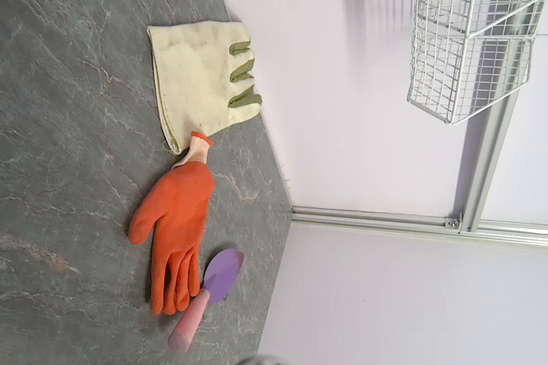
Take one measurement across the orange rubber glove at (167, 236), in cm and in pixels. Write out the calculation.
Real size ~ 16.2 cm
Endpoints: (157, 313), (177, 163)
Size in the image = sqrt((177 - 157)**2 + (313 - 163)**2) = 151 px
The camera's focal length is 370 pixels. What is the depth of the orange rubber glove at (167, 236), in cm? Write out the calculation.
Depth = focal length * real size / size in the image = 370 * 16.2 / 151 = 39.7 cm
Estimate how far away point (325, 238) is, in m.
0.917
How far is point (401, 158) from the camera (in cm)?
74.0
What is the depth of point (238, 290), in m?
0.654
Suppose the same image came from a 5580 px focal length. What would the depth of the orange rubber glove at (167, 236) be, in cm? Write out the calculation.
Depth = focal length * real size / size in the image = 5580 * 16.2 / 151 = 598.6 cm
